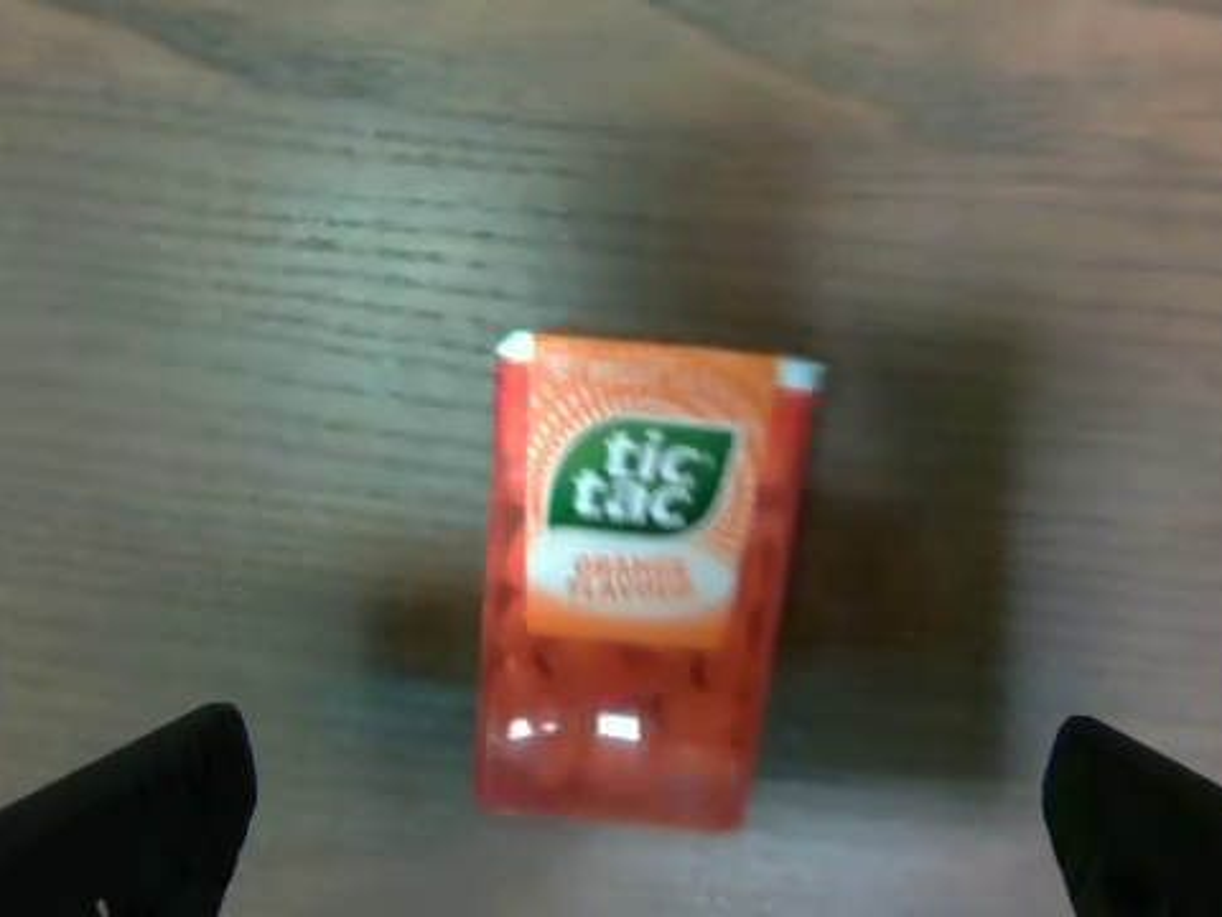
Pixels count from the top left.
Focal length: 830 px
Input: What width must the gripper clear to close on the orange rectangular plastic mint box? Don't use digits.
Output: four centimetres
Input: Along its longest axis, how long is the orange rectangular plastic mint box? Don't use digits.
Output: six centimetres
